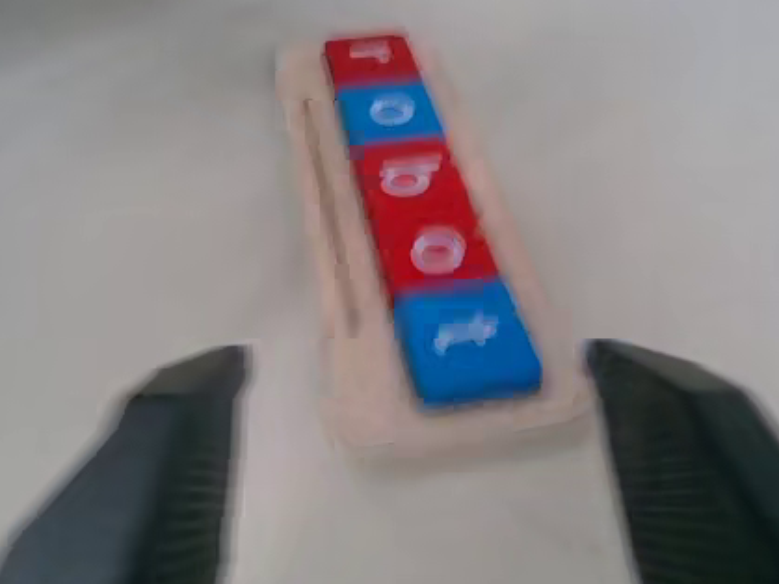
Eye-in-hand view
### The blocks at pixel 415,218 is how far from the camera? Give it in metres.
0.204

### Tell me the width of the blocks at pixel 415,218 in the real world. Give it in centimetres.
3.0

